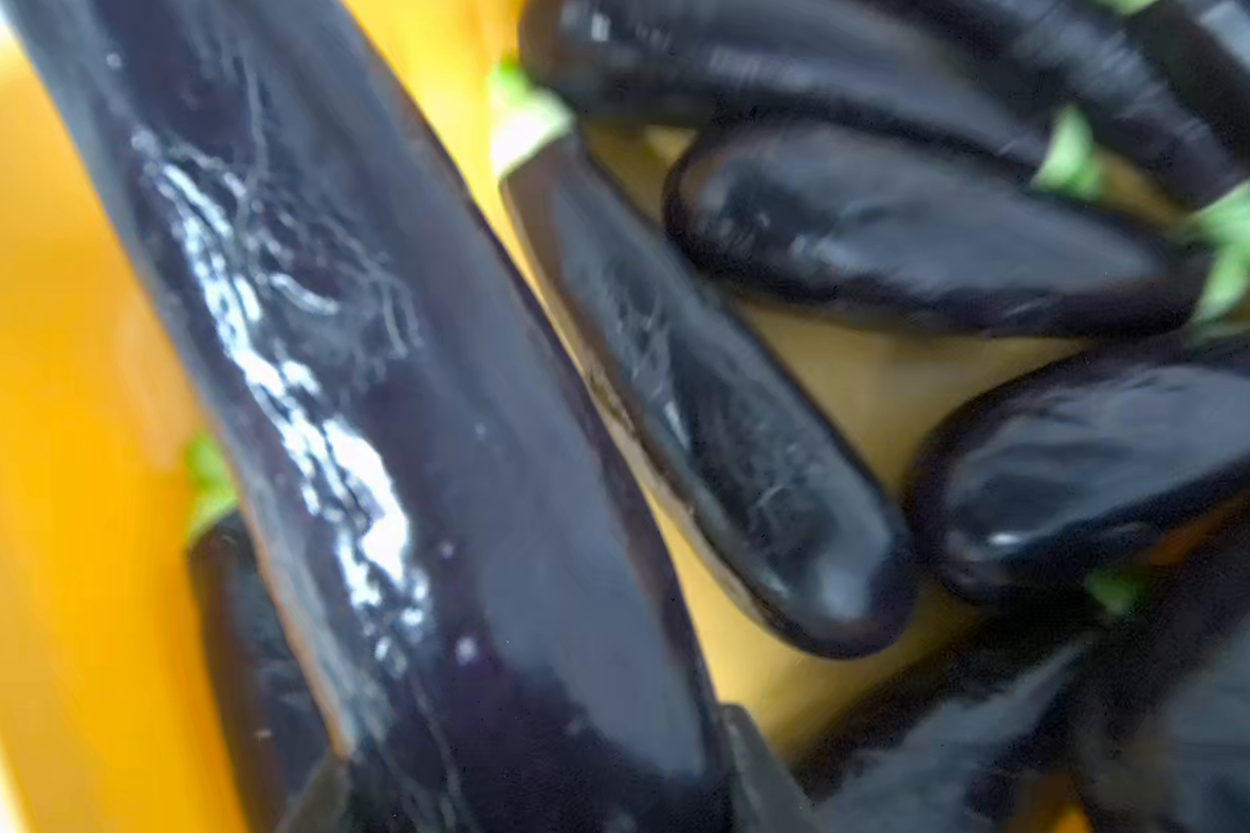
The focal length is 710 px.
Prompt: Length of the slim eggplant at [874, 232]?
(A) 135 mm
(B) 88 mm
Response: (A) 135 mm

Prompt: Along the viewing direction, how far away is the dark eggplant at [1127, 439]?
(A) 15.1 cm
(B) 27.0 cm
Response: (A) 15.1 cm

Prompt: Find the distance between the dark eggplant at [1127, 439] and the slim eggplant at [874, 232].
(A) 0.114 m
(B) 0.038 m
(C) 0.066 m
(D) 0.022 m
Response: (C) 0.066 m

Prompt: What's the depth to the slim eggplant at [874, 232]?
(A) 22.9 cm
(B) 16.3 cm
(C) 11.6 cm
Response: (B) 16.3 cm

